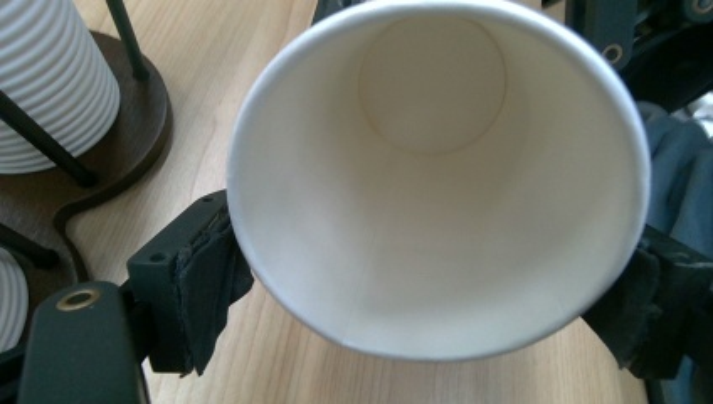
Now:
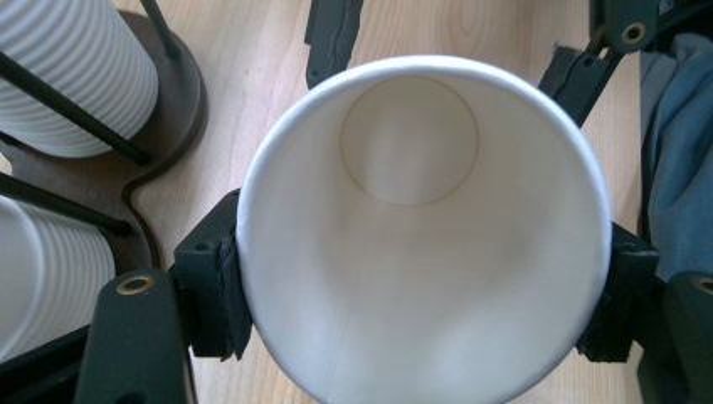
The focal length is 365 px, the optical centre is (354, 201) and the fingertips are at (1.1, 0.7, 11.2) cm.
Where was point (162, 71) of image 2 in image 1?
[126, 92]
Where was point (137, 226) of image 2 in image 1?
[67, 257]
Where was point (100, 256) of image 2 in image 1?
[10, 291]
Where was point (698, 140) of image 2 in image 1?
[668, 194]
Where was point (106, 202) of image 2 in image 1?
[33, 227]
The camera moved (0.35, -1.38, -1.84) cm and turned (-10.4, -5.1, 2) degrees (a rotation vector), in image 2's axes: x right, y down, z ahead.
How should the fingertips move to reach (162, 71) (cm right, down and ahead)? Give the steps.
In image 1: (126, 92)
Lens distortion: small
Without the rotation = (126, 92) rotated by (10.4, 5.1, -2) degrees = (150, 31)
Disparity in y = 31 - 71 = -40 px
Pixels from centre = 31 - 201 = -170 px
Depth = (focal length * move down - pixels from centre * move ahead) / disparity = (365 * (-1.38) - (-170) * (-1.84)) / (-40) = (-503.7 - 312.8) / (-40) = -816.5 / (-40) = 20.4 cm
Right of the camera ~ -10.9 cm
Down from the camera ~ -7.3 cm
Offset = (right, down, depth) - fingertips = (-10.9, -7.3, 20.4) - (1.1, 0.7, 11.2) = (-12.0, -8.0, 9.2) cm
Between the fingers? no
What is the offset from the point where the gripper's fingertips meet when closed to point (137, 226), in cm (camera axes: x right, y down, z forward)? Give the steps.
In image 1: (67, 257)
Lens distortion: small
Without the rotation = (67, 257) rotated by (10.4, 5.1, -2) degrees = (120, 198)
Disparity in y = 198 - 226 = -28 px
Pixels from centre = 198 - 201 = -3 px
Depth = (focal length * move down - pixels from centre * move ahead) / disparity = (365 * (-1.38) - (-3) * (-1.84)) / (-28) = (-503.7 - 5.52) / (-28) = -509.22 / (-28) = 18.2 cm
Right of the camera = (x - centre x) * depth / focal length = (137 - 354) * 18.2 / 365 = -10.8 cm
Down from the camera = (y - centre y) * depth / focal length = (226 - 201) * 18.2 / 365 = 1.2 cm
Offset = (right, down, depth) - fingertips = (-10.8, 1.2, 18.2) - (1.1, 0.7, 11.2) = (-11.9, 0.5, 7.0) cm
Between the fingers? no
